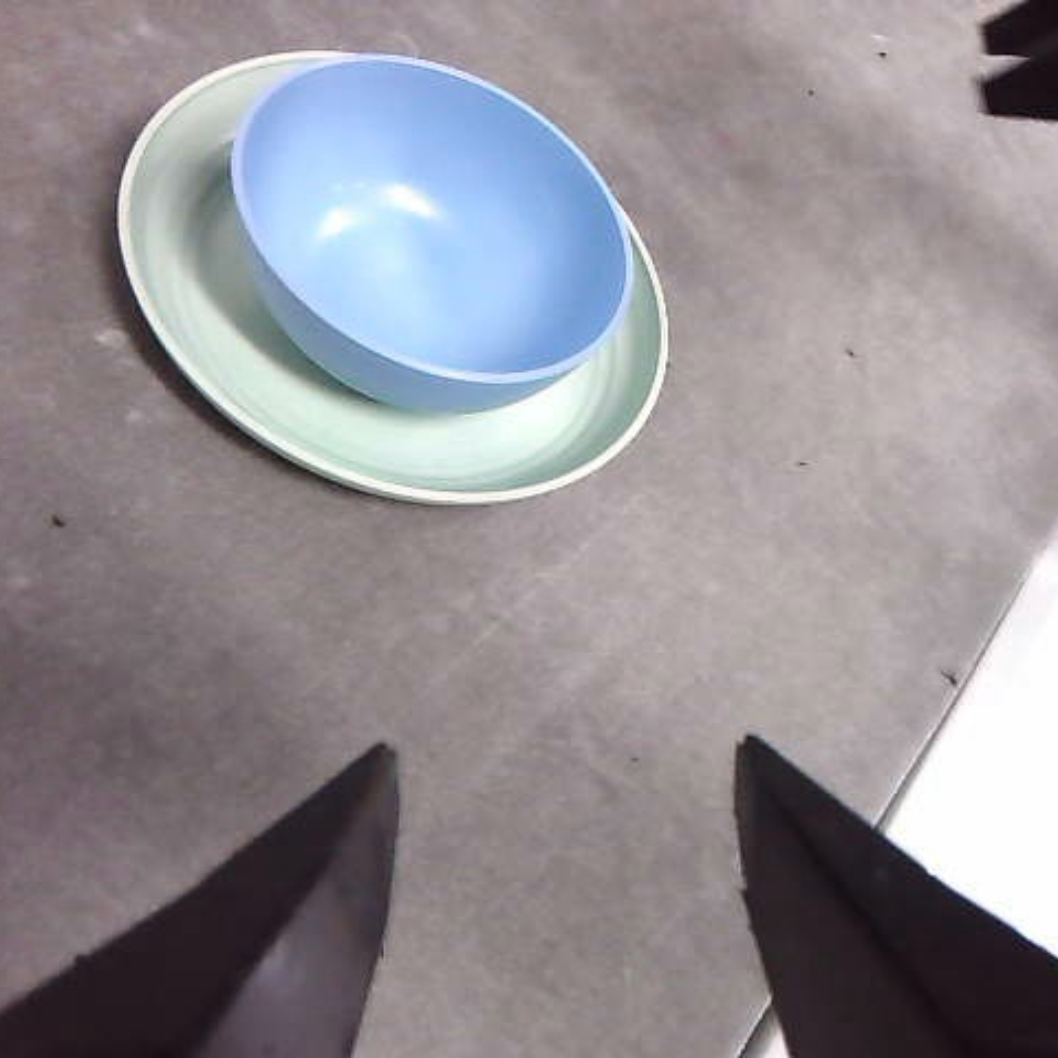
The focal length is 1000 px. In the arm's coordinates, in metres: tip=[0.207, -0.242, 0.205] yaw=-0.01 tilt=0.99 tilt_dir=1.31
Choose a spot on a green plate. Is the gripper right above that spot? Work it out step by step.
Green plate: at (521, 450)
Where the gripper would land: (337, 1001)
Error right in the picture: about 0.042 m
Error up in the picture: about 0.185 m
Picture right, in the arm's axes = (cos(yaw), sin(yaw)) = (cos(-0.01), sin(-0.01)) = (1.000, -0.010)
Picture up, in the arm's axes = (-sin(yaw), cos(yaw)) = (0.010, 1.000)
Move = error right * picture right + error up * picture up = 0.042 * (1.000, -0.010) + 0.185 * (0.010, 1.000) = (0.044, 0.185) m
Target = tip + move = (0.207, -0.242) + (0.044, 0.185) = (0.251, -0.057) m
Distance to move = sqrt(0.044^2 + 0.185^2) = 0.190 m
Lined up (within 0.02 m)? 0.190 >= 0.02, so no
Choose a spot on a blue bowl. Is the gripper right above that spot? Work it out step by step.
Blue bowl: at (444, 252)
Where the gripper would land: (337, 1001)
Error right in the picture: about 0.005 m
Error up in the picture: about 0.266 m
Picture right, in the arm's axes = (cos(yaw), sin(yaw)) = (cos(-0.01), sin(-0.01)) = (1.000, -0.010)
Picture up, in the arm's axes = (-sin(yaw), cos(yaw)) = (0.010, 1.000)
Move = error right * picture right + error up * picture up = 0.005 * (1.000, -0.010) + 0.266 * (0.010, 1.000) = (0.008, 0.266) m
Target = tip + move = (0.207, -0.242) + (0.008, 0.266) = (0.215, 0.024) m
Distance to move = sqrt(0.008^2 + 0.266^2) = 0.266 m
Lined up (within 0.02 m)? 0.266 >= 0.02, so no
